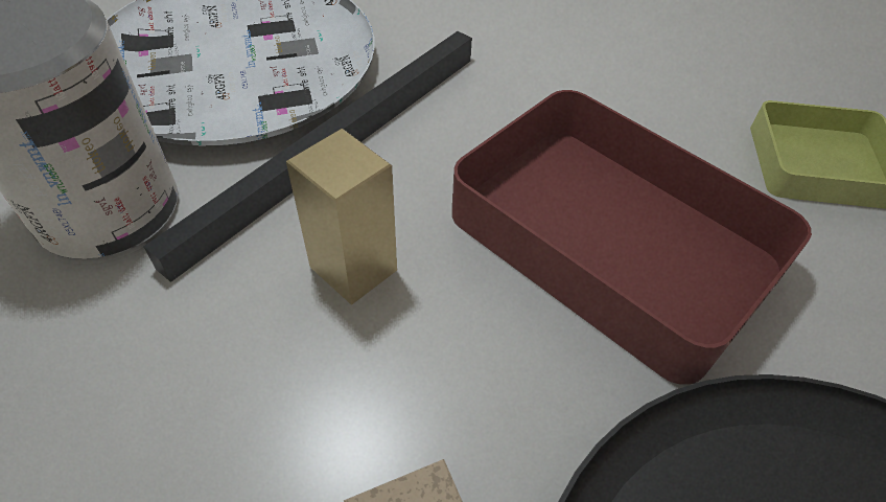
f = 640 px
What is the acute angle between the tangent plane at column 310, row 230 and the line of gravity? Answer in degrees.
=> 0
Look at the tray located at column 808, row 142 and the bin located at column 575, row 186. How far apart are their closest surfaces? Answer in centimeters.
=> 4.3
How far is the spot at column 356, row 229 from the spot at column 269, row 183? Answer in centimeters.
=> 8.7
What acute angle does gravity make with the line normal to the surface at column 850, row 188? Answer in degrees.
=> 90
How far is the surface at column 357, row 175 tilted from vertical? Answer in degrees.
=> 90
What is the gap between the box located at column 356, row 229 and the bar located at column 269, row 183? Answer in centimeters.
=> 4.6
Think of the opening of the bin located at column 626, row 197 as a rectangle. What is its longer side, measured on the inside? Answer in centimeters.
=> 15.1
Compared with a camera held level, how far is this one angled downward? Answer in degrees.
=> 51
